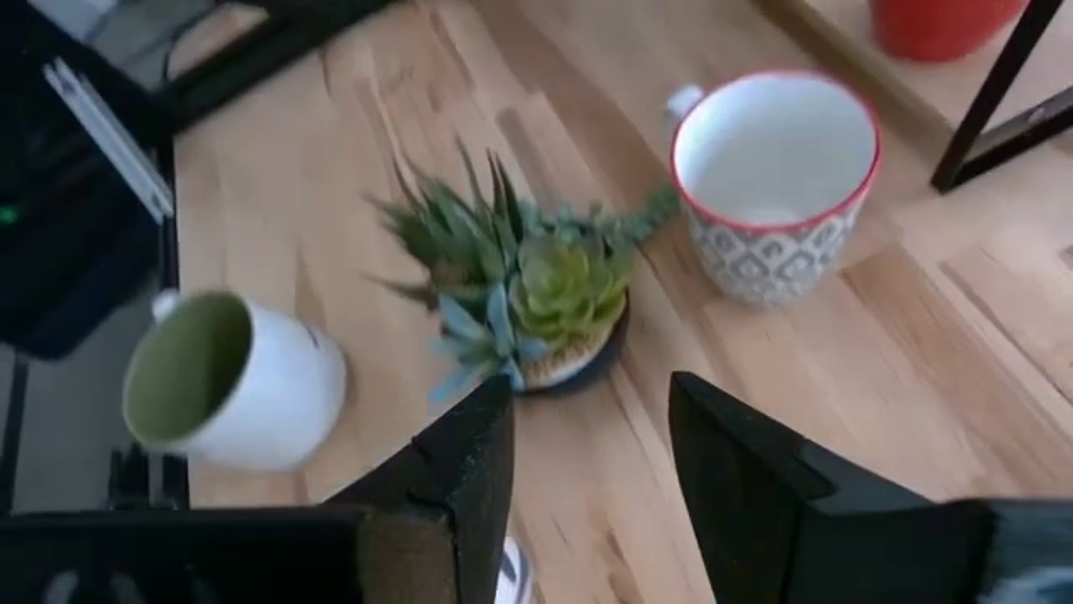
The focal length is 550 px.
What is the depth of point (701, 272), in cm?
33.2
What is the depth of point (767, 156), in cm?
27.6
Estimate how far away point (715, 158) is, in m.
0.27
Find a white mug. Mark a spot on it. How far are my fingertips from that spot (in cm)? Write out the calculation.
Where the fingertips would meet: pixel (598, 396), depth ≈ 10.9 cm
White mug: pixel (274, 408), depth ≈ 31.4 cm
Forward = object depth - fingertip depth = 31.4 - 10.9 = 20.5 cm
Right of the fingertips ≈ -16.8 cm
Down from the fingertips ≈ 4.2 cm
Distance = sqrt(forward^2 + right^2 + down^2) = sqrt(20.5^2 + (-16.8)^2 + 4.2^2) = 26.8 cm
